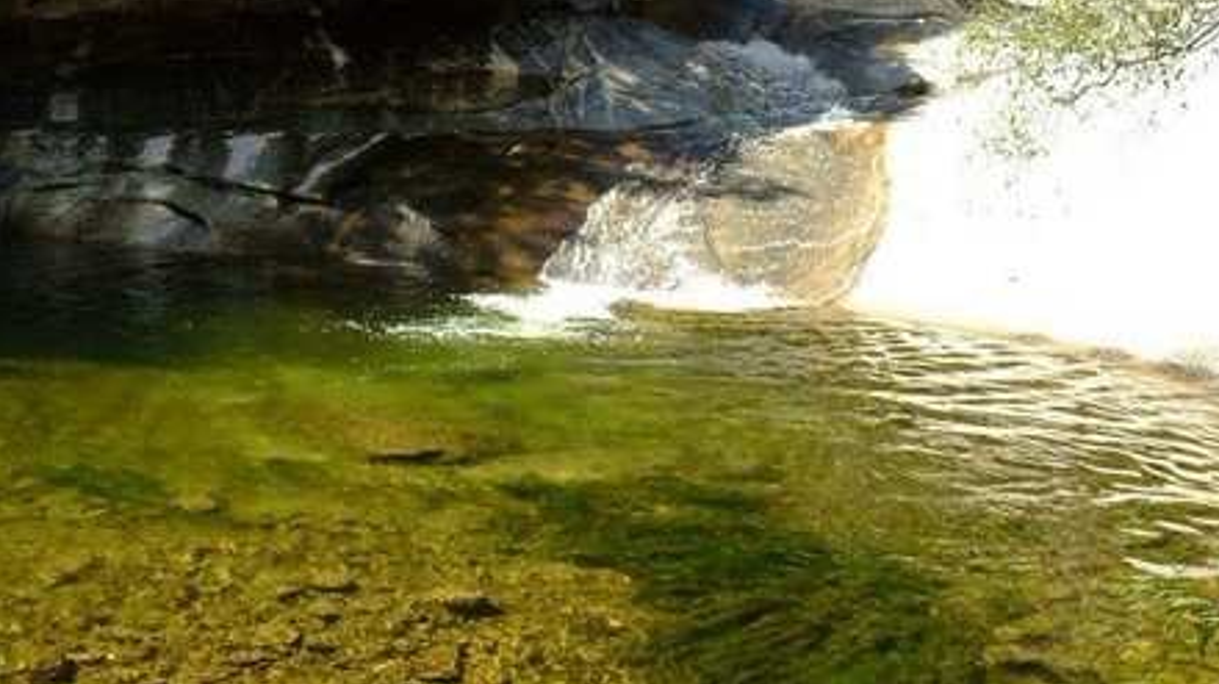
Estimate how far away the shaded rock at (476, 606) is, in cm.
554.7
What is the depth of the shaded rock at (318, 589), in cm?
566.4
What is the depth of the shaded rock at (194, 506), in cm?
660.9
